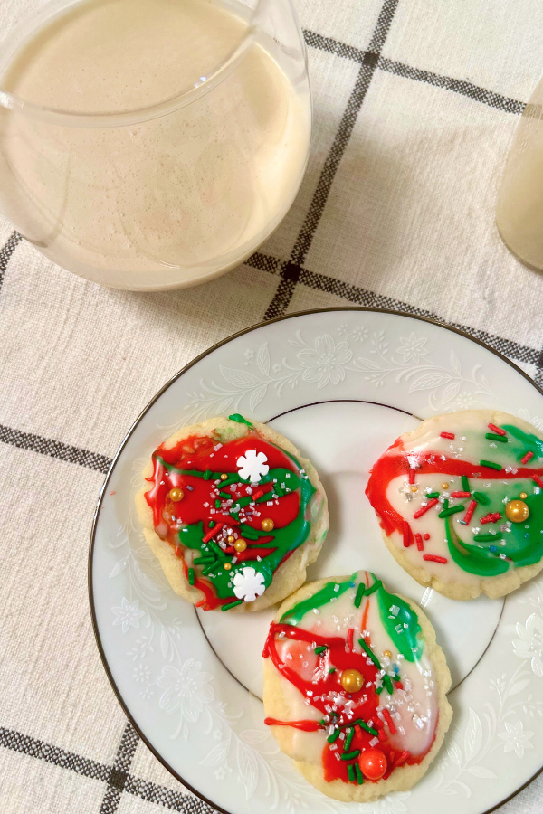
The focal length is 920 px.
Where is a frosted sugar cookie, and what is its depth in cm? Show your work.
Location: (355, 686)
Endpoints: (329, 580), (380, 795)
Size in pixels = √((380 - 329)² + (795 - 580)²) = 221 px
True size ≈ 7.0 cm
Depth = focal length · true size / size in pixels = 920 · 7.0 / 221 = 29.1 cm
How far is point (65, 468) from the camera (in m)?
0.314
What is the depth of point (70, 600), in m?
0.311
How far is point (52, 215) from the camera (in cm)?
25.8
